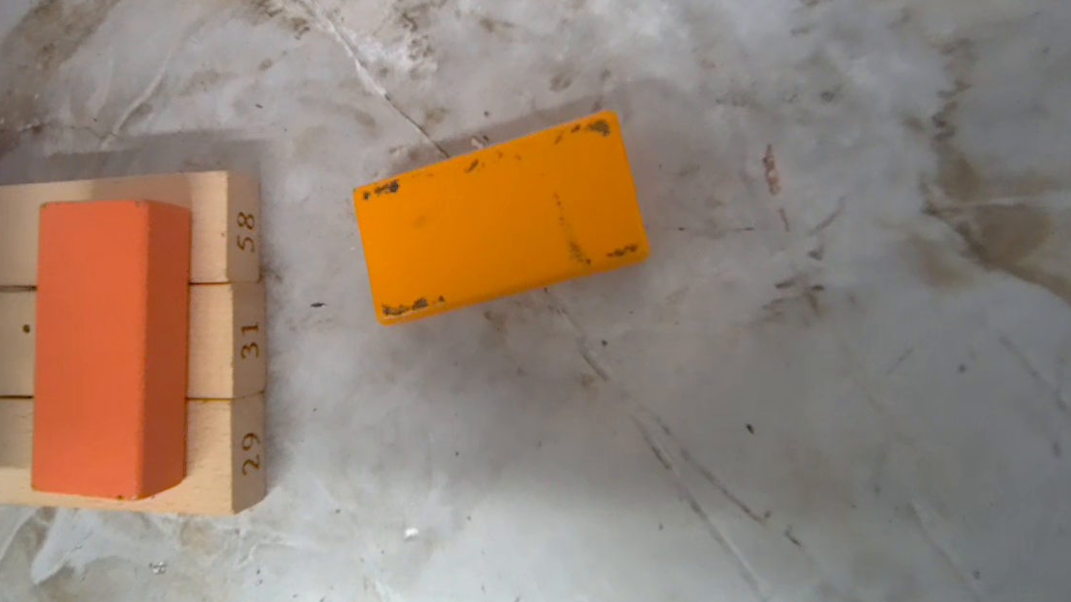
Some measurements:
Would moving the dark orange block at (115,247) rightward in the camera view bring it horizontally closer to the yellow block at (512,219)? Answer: yes
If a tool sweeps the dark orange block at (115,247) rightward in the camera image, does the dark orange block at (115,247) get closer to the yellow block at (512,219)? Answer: yes
